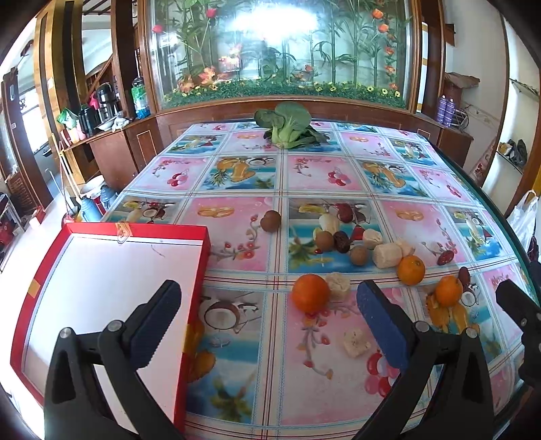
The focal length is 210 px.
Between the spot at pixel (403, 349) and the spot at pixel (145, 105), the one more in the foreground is the spot at pixel (403, 349).
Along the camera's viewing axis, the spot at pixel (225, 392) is 4.7 in out.
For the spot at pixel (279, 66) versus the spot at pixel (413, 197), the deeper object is the spot at pixel (279, 66).
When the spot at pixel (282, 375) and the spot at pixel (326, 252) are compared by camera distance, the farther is the spot at pixel (326, 252).
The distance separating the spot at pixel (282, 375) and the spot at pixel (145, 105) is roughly 60.6 in.
